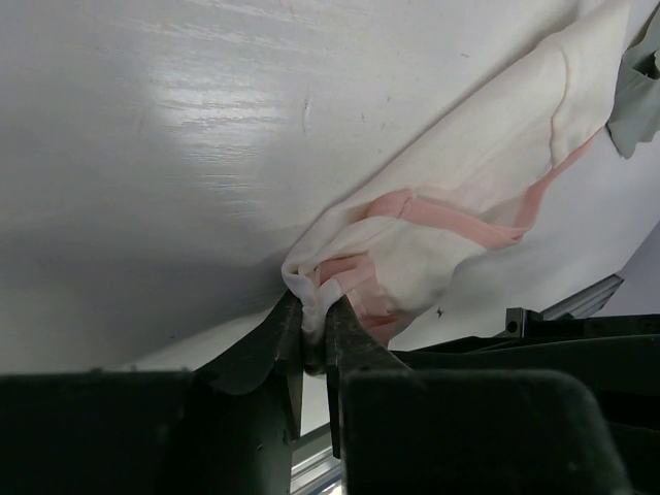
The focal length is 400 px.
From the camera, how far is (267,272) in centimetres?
14.0

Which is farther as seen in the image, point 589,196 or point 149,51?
point 589,196

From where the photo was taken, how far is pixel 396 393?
1.29 inches

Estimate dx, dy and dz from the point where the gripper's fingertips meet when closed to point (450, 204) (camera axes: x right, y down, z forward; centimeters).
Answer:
(5.7, -3.7, 2.6)

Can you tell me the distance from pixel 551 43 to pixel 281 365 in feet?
0.536

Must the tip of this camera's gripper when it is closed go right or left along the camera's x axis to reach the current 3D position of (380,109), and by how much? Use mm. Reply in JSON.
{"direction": "right", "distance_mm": 21}

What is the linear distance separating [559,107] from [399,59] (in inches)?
4.14

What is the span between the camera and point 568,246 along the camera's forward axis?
366mm

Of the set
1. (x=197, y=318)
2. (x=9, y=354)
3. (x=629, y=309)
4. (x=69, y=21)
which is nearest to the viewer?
(x=69, y=21)

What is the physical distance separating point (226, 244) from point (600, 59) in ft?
0.595

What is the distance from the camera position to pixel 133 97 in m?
0.083

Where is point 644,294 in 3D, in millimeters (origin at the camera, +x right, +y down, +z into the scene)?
(511, 68, 656)

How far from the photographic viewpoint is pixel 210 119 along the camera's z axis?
0.096m

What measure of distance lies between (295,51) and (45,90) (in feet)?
0.178

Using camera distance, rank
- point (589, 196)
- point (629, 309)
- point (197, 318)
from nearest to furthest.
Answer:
point (197, 318) < point (589, 196) < point (629, 309)

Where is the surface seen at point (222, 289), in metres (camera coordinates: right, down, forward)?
(-0.036, 0.012, 0.131)

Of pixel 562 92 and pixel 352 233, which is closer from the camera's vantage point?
pixel 352 233

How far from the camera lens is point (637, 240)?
0.585 meters

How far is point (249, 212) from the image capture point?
12.0 centimetres

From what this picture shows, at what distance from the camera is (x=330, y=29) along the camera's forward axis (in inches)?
3.99

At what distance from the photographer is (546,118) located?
0.183 meters

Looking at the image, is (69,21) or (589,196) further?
(589,196)

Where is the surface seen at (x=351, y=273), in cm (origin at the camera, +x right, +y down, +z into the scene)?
(0.7, 0.8, 15.0)

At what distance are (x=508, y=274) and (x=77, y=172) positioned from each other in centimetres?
29.1

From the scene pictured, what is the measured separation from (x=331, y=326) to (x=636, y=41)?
9.11 inches

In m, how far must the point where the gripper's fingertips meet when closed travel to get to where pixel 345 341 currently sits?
0.057

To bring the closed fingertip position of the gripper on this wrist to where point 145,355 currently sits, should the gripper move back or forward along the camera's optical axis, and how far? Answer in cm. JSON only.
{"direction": "back", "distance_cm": 2.2}
